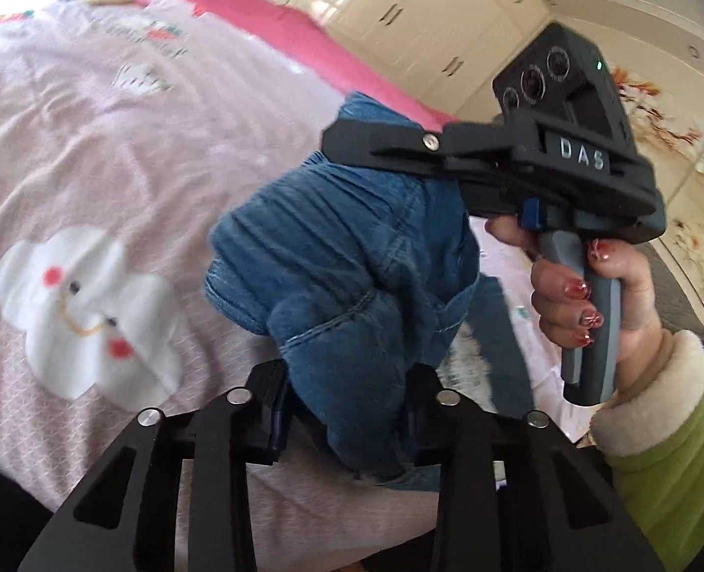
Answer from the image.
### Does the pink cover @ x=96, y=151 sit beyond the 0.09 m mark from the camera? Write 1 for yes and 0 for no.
1

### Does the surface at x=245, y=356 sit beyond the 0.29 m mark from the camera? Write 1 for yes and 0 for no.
0

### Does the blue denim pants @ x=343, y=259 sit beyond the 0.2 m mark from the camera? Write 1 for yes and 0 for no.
0

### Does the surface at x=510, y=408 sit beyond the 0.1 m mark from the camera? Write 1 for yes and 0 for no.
1

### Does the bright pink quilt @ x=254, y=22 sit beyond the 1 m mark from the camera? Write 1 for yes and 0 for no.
0

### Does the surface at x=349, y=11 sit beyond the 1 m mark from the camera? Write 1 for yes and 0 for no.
1

